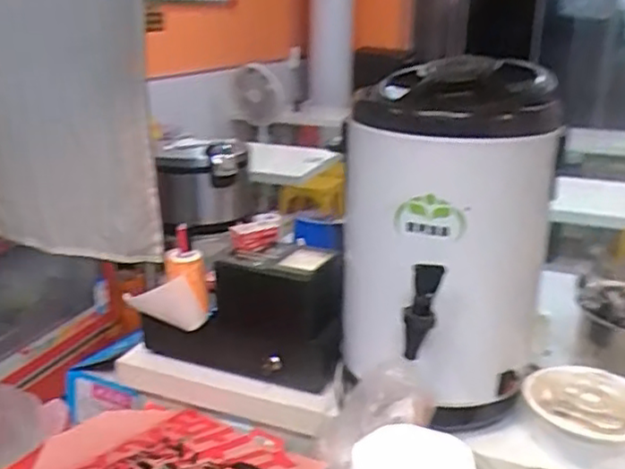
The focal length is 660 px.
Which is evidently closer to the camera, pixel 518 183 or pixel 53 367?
pixel 518 183

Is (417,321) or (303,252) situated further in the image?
(303,252)

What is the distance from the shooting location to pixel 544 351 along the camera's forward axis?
45.44 inches

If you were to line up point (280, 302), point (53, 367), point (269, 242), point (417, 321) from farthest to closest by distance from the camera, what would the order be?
1. point (53, 367)
2. point (269, 242)
3. point (280, 302)
4. point (417, 321)

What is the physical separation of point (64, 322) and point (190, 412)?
1.53 m

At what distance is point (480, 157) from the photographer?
0.89 meters

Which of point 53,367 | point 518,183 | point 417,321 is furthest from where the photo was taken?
point 53,367

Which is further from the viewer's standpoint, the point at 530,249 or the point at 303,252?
the point at 303,252

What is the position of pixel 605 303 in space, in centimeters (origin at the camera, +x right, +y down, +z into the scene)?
(48.5, 11.5, 108.6)

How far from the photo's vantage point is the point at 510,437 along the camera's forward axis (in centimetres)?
92.9

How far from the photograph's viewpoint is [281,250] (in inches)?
44.43

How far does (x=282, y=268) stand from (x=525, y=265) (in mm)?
363

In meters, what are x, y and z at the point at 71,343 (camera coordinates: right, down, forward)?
(-0.943, 0.425, 2.564)

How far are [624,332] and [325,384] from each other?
47.8cm

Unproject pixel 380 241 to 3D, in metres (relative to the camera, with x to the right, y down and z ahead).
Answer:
(0.095, 0.009, 0.925)

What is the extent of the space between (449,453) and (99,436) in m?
0.60

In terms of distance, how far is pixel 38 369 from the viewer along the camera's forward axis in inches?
97.78

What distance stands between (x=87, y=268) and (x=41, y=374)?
0.48 meters

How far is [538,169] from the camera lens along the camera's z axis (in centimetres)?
88.5

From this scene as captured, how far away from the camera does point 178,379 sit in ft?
3.59

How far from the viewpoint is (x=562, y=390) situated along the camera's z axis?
0.91 m

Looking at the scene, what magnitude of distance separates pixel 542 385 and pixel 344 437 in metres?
0.30

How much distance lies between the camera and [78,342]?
8.457 ft
